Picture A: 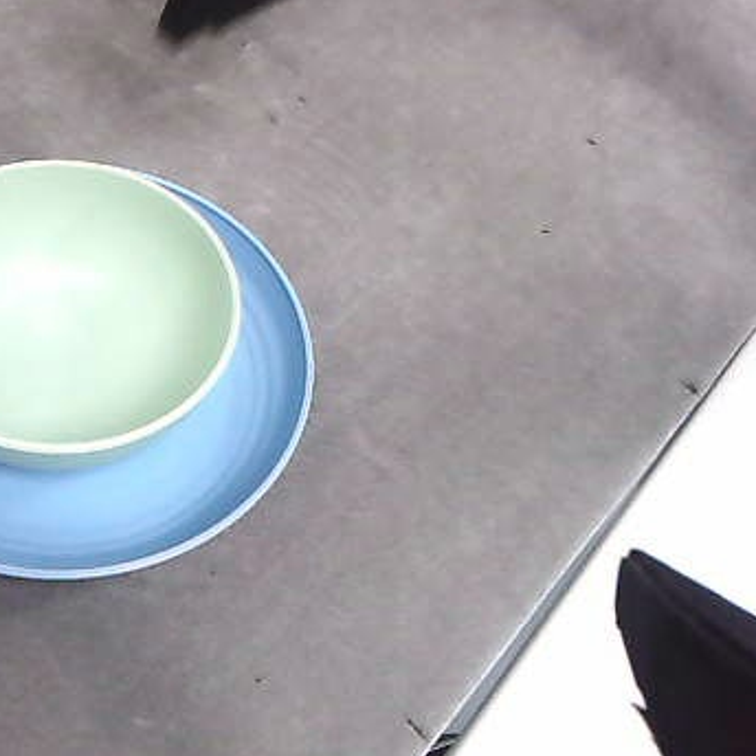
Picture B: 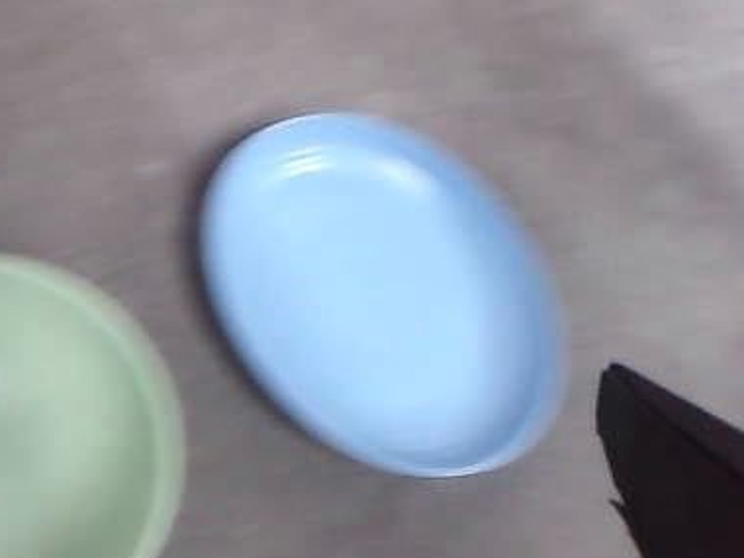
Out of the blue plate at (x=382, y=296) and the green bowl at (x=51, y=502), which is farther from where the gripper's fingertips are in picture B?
the blue plate
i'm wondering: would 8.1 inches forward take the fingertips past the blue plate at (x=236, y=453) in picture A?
no
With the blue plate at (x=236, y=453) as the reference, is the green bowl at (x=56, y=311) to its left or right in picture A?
left
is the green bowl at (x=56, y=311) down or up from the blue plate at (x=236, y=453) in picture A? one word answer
up
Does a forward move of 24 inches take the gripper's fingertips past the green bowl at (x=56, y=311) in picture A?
yes
